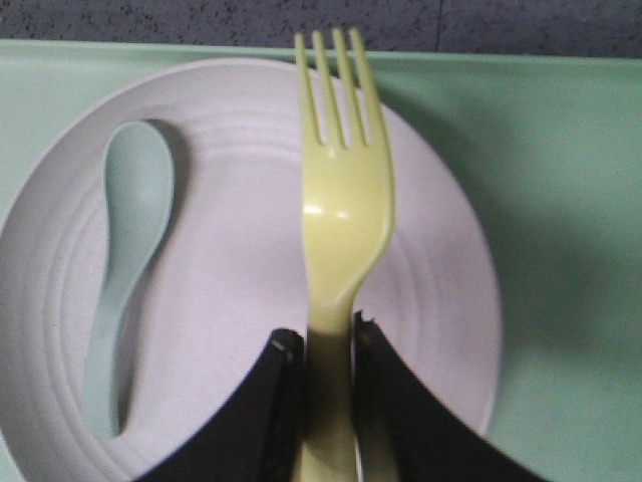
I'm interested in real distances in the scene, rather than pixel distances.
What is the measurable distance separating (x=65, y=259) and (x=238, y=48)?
0.434 feet

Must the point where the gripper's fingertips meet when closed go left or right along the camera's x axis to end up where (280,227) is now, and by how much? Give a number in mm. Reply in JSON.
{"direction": "left", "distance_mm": 20}

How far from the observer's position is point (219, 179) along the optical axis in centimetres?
23.6

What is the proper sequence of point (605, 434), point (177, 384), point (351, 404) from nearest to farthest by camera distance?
point (351, 404) → point (605, 434) → point (177, 384)

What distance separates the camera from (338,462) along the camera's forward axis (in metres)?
0.103

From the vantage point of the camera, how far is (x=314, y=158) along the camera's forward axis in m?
0.126

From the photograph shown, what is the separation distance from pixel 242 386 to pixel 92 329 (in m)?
0.169

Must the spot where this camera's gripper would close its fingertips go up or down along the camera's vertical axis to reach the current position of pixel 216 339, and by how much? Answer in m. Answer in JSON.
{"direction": "down", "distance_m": 0.020}

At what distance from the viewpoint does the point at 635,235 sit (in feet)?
0.672

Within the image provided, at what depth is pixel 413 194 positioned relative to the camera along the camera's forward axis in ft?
0.688

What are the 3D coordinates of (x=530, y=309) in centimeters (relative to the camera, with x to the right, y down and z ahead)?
(9.0, 3.4, 21.1)

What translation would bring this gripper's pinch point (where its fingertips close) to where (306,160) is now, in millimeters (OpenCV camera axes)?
(-6, -50, 10)

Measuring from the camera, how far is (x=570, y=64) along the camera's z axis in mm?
202

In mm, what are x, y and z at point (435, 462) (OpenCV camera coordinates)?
(15, 30, 64)

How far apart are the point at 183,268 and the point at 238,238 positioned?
0.031 metres

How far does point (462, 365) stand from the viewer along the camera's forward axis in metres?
0.201

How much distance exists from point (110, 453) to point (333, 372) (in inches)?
7.17

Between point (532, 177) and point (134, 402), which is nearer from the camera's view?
point (532, 177)

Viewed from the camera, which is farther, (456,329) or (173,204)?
(173,204)

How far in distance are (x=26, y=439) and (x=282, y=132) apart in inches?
7.16

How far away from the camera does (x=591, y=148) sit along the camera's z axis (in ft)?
0.684

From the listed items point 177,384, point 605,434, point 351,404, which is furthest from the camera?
point 177,384

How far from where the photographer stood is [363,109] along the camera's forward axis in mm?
194

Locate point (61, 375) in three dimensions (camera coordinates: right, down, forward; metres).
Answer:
(-0.123, 0.070, 0.239)

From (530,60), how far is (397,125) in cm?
6.3

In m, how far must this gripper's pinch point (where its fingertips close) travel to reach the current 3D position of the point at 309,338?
0.010
